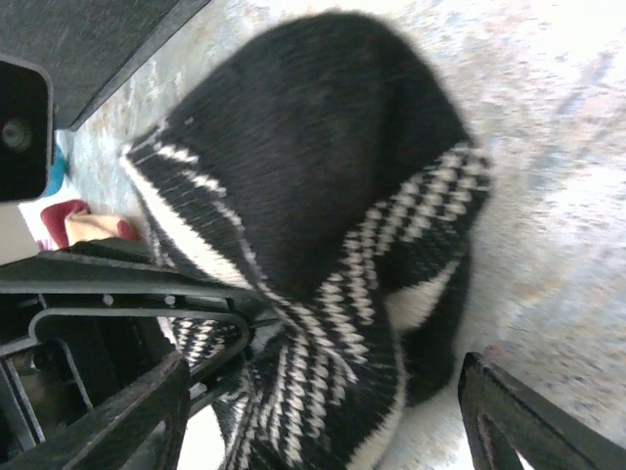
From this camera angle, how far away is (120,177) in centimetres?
27.1

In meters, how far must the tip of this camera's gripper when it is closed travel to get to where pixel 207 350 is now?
0.035

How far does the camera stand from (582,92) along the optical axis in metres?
0.080

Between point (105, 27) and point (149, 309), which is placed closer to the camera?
point (149, 309)

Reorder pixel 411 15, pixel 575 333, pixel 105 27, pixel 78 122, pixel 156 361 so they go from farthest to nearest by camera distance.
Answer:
pixel 78 122
pixel 105 27
pixel 156 361
pixel 411 15
pixel 575 333

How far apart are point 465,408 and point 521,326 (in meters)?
0.024

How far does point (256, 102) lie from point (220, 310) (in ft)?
0.202

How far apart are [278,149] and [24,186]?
112 millimetres

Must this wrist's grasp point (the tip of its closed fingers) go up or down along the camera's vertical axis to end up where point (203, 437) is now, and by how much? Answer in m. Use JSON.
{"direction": "down", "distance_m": 0.066}

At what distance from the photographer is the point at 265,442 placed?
3.15 inches

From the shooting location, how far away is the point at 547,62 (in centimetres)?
8.5

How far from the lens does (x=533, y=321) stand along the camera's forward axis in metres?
0.087

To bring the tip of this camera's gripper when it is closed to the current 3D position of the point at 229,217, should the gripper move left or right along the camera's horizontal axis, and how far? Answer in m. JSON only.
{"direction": "left", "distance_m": 0.017}

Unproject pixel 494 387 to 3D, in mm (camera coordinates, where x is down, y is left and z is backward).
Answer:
(30, -35, -75)

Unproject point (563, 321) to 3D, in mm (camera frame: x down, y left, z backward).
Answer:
(19, -54, -83)

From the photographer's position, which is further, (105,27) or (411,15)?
(105,27)

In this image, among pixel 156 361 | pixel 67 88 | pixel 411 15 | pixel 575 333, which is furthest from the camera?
pixel 67 88

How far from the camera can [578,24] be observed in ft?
0.265

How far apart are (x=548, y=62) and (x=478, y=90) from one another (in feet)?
0.051

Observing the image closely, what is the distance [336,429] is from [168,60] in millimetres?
217

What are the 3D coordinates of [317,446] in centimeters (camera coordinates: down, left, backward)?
(4.2, 0.0, -7.5)

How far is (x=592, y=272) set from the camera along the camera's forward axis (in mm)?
79

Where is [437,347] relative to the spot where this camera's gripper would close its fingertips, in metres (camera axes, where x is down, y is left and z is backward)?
(-0.006, -0.029, -0.004)

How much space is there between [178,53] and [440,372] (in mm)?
206

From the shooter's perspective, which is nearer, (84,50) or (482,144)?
(482,144)

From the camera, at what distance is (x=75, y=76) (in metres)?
0.256

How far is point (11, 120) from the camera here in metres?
0.114
